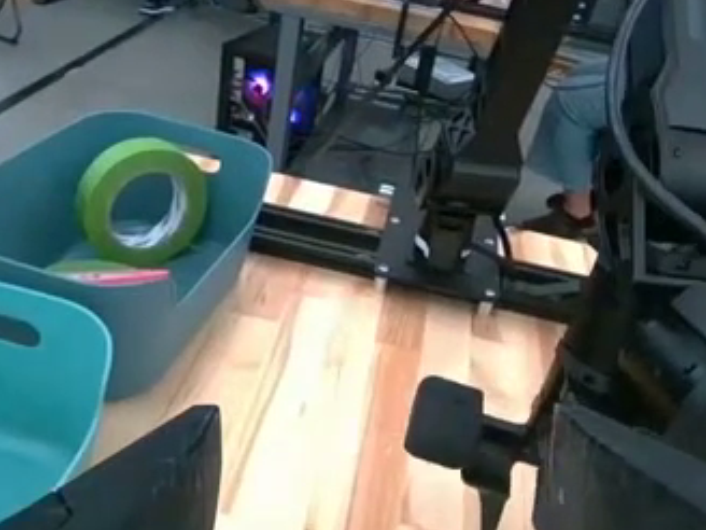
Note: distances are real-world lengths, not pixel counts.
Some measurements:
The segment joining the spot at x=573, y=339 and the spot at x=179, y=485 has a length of 0.32 metres.
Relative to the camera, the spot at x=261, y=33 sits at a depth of 2.52 metres.
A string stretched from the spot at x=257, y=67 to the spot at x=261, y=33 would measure 0.18 metres.
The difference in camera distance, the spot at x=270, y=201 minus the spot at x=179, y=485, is 0.73 metres.
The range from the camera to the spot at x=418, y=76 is 3.13 metres.
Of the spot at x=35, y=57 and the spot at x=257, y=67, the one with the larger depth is the spot at x=35, y=57.
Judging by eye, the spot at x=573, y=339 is 0.37 metres from the camera.
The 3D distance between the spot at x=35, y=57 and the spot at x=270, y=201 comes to 3.05 metres.
